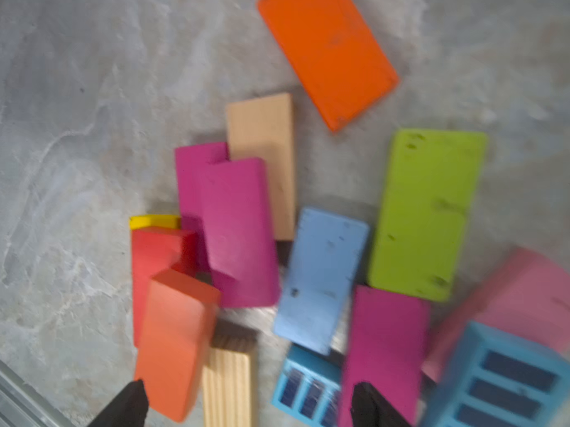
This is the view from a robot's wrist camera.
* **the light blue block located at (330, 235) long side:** 6.2 cm
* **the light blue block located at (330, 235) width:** 2.9 cm
